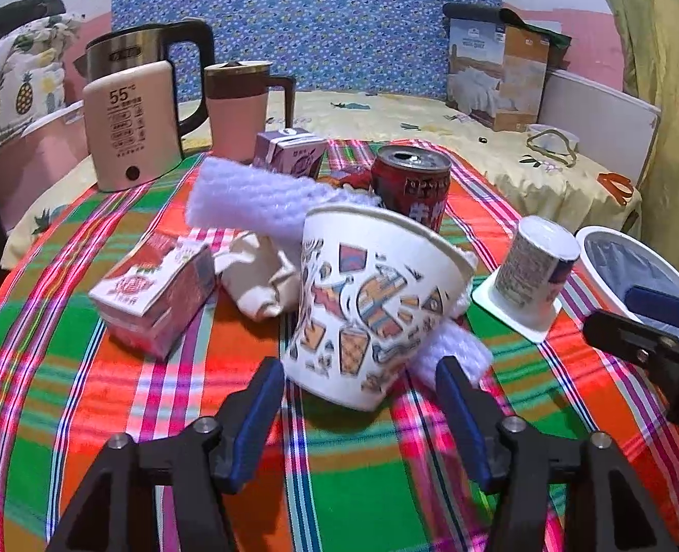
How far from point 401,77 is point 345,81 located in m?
0.278

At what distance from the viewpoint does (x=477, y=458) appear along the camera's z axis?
0.212 ft

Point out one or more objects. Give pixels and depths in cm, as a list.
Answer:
- kettle (134, 121): 29.9 cm
- red can (411, 184): 17.2 cm
- pink carton (155, 290): 15.1 cm
- upturned yogurt cup (532, 270): 16.6 cm
- crumpled tissue (258, 279): 17.8 cm
- purple carton (291, 154): 23.7 cm

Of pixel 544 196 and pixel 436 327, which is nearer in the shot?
pixel 436 327

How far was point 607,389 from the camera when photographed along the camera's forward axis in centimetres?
14.1

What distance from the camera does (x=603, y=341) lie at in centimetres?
10.6

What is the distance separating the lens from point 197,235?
0.252 metres

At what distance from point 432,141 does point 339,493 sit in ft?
2.810

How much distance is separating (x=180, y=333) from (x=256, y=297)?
5.4 cm

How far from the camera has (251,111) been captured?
349 mm

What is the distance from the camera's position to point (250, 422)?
0.080 m

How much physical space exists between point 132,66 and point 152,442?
0.417 meters

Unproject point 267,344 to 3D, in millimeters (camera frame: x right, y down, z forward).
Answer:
(-41, 38, 171)

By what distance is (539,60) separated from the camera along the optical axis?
0.929 m

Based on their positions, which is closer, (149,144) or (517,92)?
(149,144)

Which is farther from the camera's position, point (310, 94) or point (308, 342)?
point (310, 94)

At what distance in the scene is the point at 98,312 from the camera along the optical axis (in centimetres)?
14.4

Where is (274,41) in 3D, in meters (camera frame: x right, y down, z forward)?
(-0.309, -1.028, 1.093)
